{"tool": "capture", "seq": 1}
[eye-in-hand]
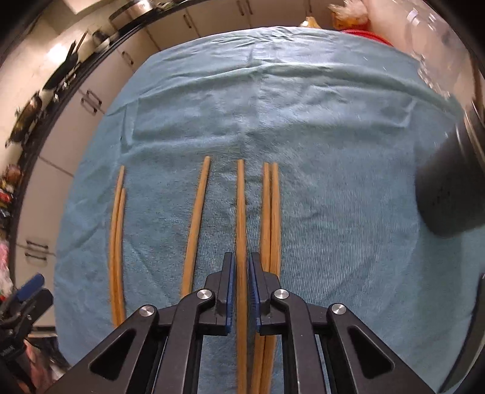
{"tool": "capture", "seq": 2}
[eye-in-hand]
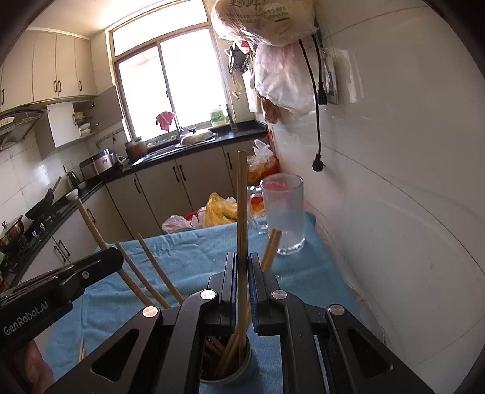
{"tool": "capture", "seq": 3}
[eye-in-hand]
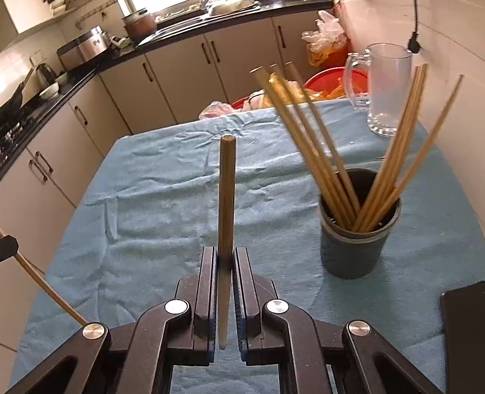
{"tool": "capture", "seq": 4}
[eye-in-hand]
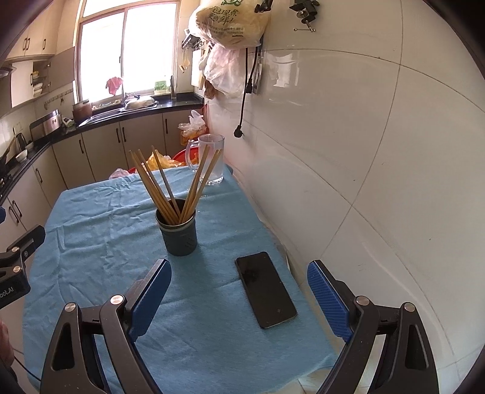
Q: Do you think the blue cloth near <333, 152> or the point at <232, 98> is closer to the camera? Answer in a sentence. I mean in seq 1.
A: Between the blue cloth near <333, 152> and the point at <232, 98>, the one that comes first in depth is the blue cloth near <333, 152>.
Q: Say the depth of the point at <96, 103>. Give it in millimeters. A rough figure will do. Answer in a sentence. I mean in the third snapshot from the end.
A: The distance between the lens and the point at <96, 103> is 1356 mm.
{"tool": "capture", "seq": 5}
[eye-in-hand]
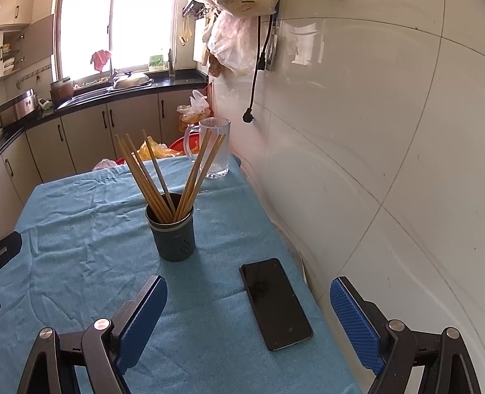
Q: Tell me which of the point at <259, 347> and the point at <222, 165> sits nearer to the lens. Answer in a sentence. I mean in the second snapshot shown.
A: The nearer to the camera, of the point at <259, 347> and the point at <222, 165>, is the point at <259, 347>.
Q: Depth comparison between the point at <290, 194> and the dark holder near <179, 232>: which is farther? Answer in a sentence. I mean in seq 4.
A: Between the point at <290, 194> and the dark holder near <179, 232>, the object deeper in the scene is the point at <290, 194>.
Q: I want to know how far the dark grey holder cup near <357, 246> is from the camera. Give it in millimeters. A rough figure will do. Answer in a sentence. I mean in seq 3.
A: The distance between the lens and the dark grey holder cup near <357, 246> is 221 mm.
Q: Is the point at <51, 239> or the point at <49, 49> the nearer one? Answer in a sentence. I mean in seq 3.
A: For the point at <51, 239> versus the point at <49, 49>, closer to the camera is the point at <51, 239>.
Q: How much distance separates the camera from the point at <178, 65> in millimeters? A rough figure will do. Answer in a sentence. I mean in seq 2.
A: The camera is separated from the point at <178, 65> by 1405 mm.
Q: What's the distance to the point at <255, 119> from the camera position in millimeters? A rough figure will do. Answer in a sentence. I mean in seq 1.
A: The estimated depth of the point at <255, 119> from the camera is 162 mm.
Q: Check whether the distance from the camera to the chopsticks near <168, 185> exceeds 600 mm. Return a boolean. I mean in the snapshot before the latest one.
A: false
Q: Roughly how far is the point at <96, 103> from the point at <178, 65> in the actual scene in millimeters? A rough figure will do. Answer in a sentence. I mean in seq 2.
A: The point at <178, 65> lies at a distance from the point at <96, 103> of about 1010 mm.
